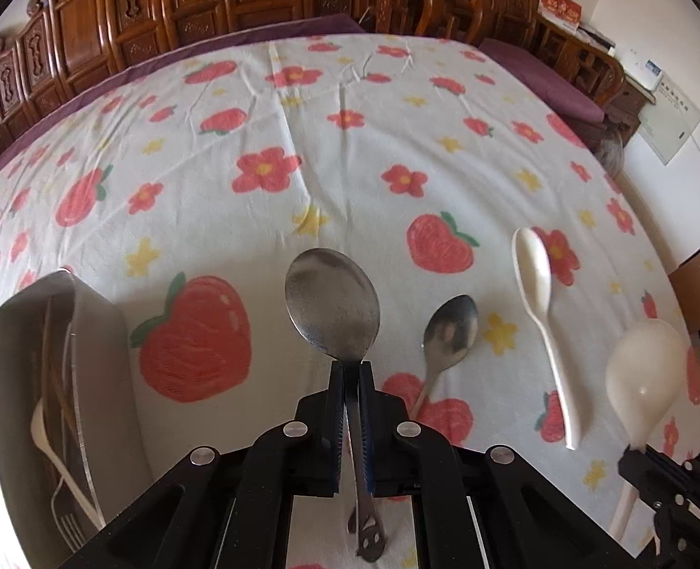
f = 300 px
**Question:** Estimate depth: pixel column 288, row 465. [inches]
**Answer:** 2.6 in

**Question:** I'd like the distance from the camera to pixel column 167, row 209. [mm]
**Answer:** 199 mm

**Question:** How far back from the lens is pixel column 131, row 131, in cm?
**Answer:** 25.1 cm

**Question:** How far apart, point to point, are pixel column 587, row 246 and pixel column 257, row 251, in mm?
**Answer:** 281 mm

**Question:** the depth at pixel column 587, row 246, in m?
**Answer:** 0.212 m

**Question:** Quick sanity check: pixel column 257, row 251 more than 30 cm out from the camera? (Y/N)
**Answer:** N

